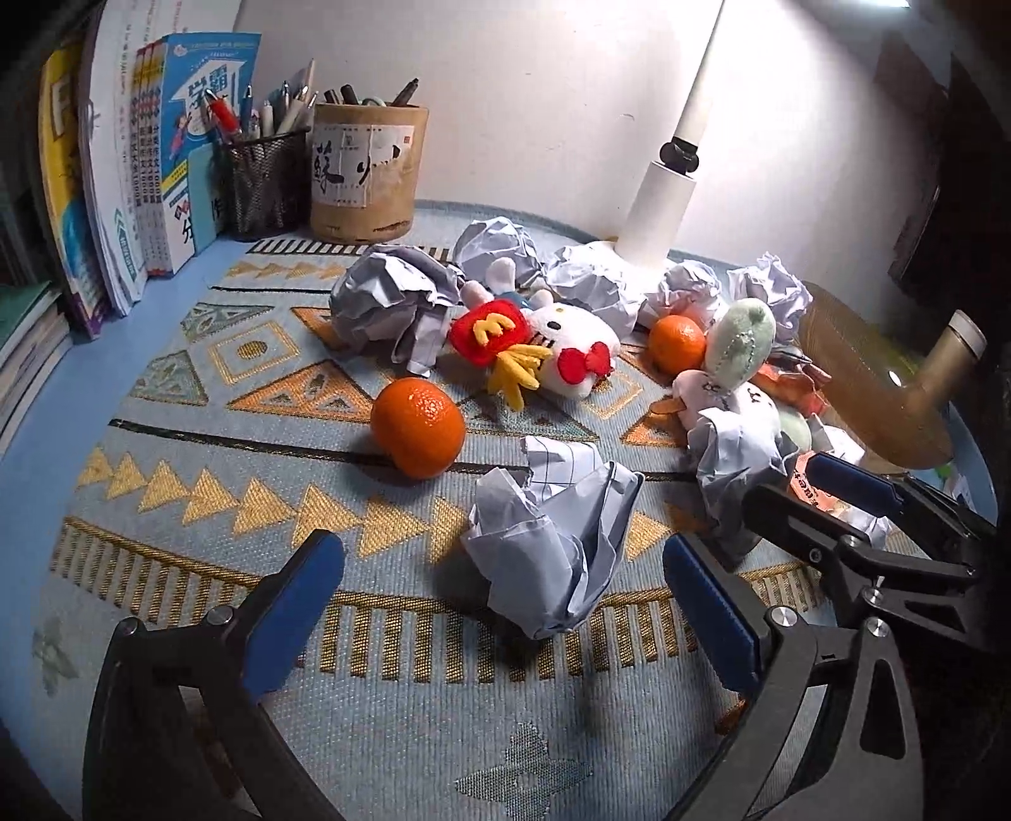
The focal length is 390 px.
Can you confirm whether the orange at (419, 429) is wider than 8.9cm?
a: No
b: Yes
a

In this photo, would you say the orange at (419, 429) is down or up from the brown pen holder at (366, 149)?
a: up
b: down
b

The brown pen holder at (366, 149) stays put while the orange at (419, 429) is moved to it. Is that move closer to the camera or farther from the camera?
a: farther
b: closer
a

